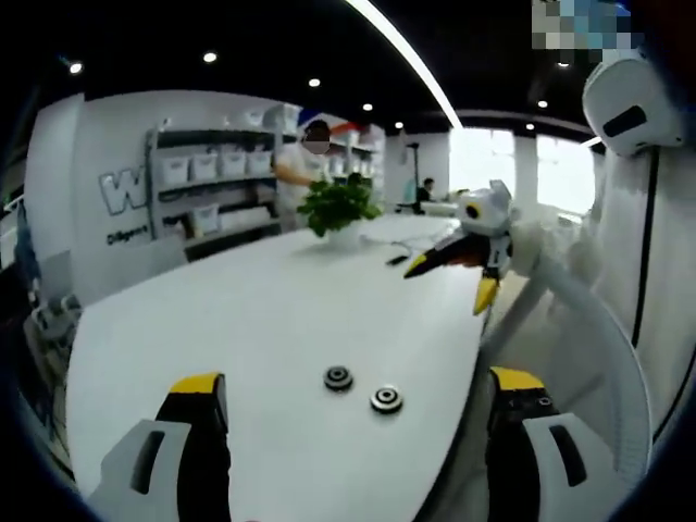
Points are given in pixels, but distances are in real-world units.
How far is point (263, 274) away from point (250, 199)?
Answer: 2.393 meters
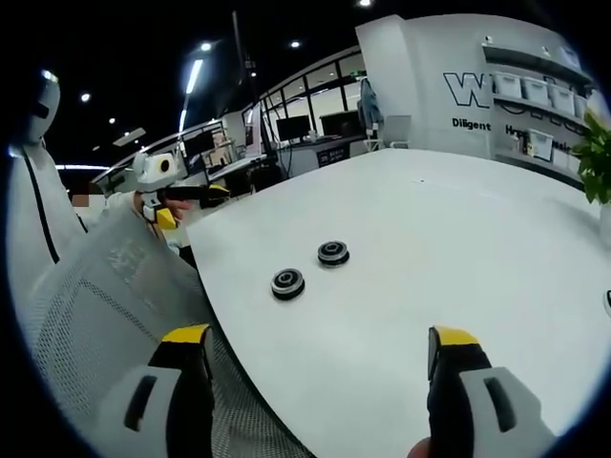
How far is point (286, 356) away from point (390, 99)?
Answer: 2.790 meters
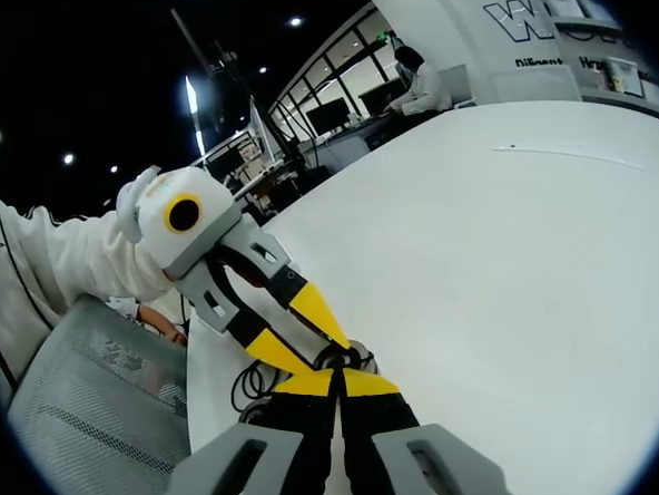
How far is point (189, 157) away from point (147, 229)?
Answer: 5.620 meters
